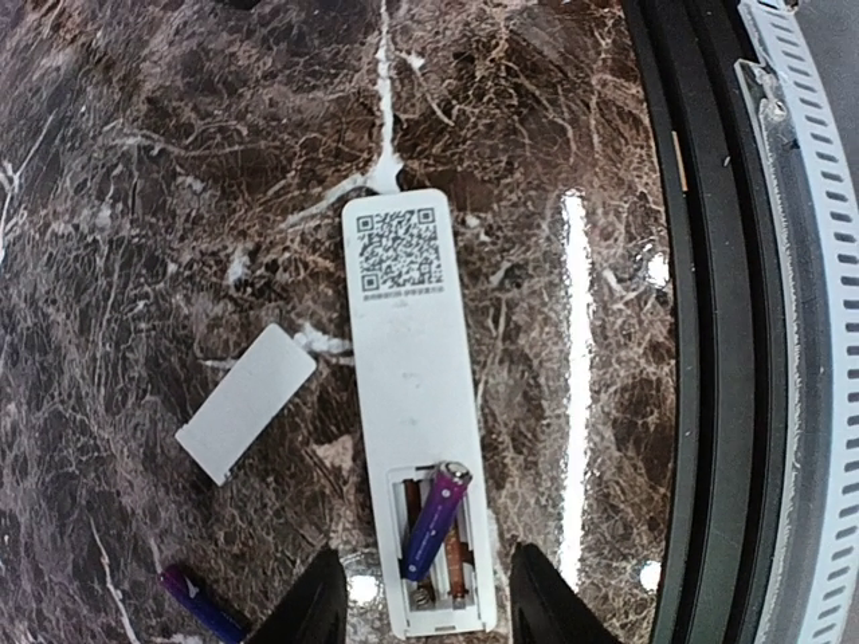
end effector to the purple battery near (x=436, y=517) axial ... 0.03 meters.
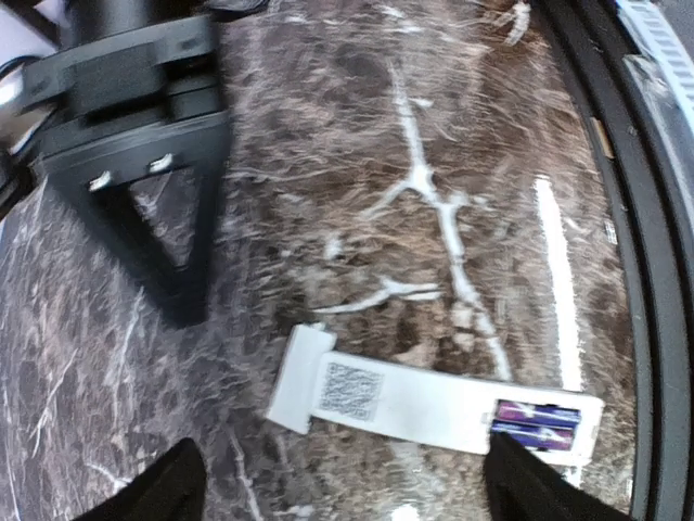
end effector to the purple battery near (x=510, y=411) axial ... 0.05 meters.
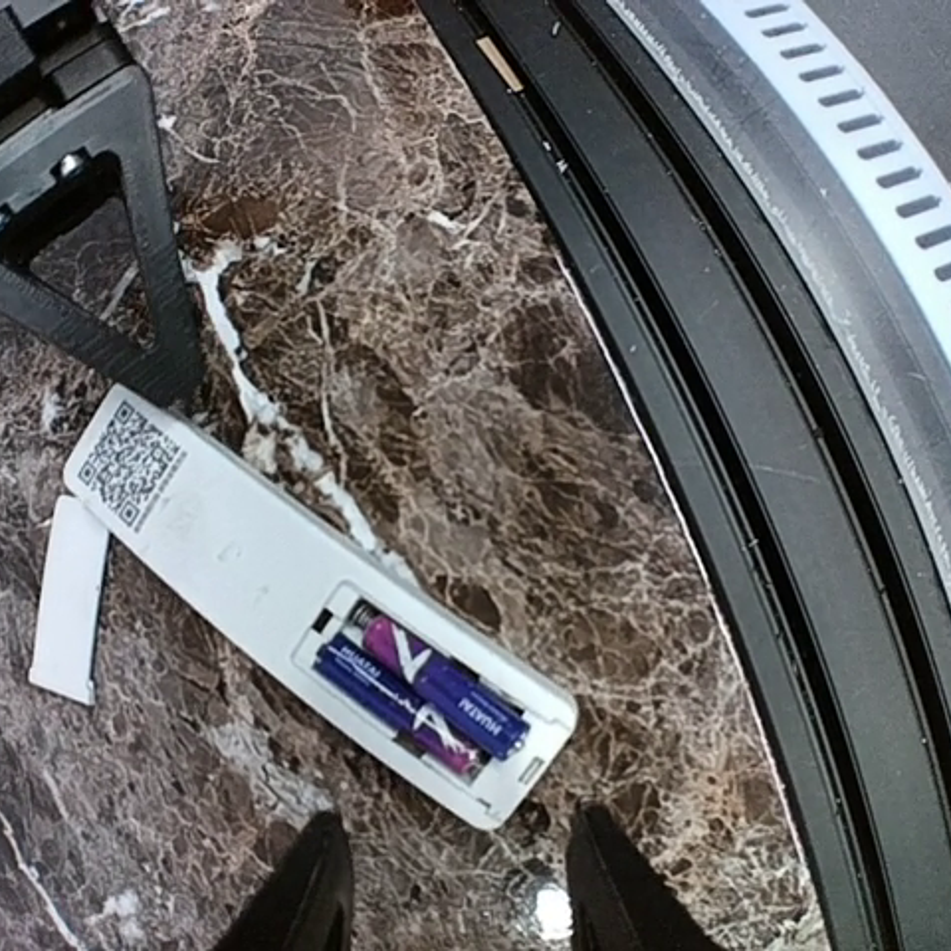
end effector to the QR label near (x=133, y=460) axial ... 0.09 meters.
